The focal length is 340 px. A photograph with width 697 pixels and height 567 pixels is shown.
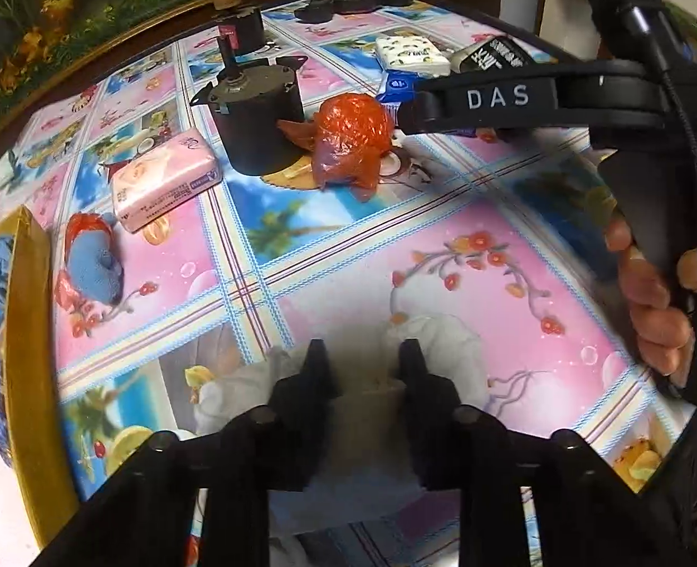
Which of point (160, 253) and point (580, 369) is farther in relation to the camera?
point (160, 253)

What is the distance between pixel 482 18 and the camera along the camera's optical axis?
0.36 meters

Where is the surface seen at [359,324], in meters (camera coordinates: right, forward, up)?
(0.005, 0.151, -0.018)

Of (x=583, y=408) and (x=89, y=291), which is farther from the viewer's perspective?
(x=89, y=291)

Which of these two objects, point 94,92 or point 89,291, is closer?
point 89,291

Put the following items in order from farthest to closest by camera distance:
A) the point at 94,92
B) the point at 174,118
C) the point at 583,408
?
the point at 94,92 > the point at 174,118 > the point at 583,408

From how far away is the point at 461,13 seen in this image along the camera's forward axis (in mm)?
377

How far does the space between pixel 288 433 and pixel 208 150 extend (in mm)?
187

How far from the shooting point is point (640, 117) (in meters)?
0.06

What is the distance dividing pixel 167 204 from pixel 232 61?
99mm

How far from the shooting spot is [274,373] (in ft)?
0.45

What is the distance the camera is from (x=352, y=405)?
0.383 ft

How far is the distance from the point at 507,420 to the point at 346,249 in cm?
11.1

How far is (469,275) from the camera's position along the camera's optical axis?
158 mm

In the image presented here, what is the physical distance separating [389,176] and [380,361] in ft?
0.37

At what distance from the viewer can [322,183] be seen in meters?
0.19

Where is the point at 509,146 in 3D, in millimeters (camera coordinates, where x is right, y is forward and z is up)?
(112, 206, 94)

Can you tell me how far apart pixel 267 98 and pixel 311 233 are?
0.08 metres

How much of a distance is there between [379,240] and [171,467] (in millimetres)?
140

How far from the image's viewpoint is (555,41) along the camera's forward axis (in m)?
0.92

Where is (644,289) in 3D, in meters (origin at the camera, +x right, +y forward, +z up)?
(0.118, 0.100, -0.005)

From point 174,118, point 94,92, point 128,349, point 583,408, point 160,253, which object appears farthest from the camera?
point 94,92

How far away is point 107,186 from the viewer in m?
0.23
